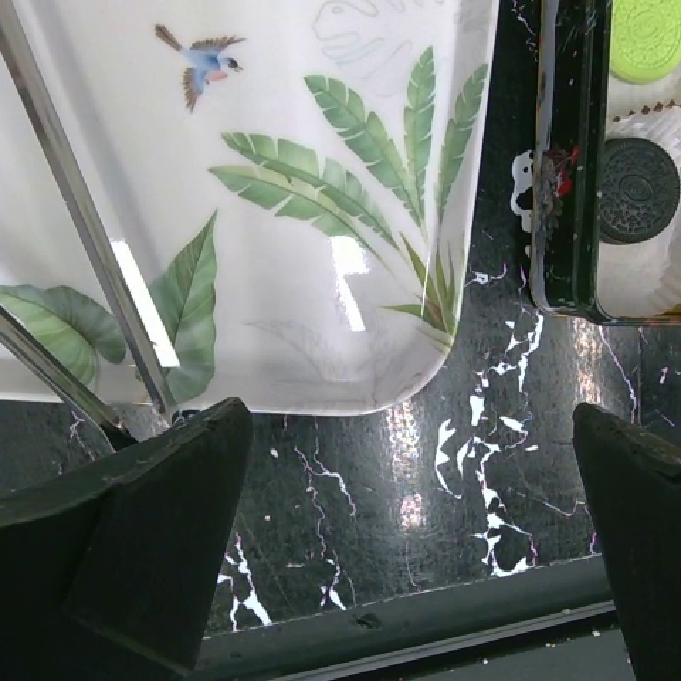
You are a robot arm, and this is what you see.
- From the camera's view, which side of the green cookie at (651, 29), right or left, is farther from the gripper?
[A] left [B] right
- [B] right
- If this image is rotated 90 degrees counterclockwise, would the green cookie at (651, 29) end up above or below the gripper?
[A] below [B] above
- [B] above
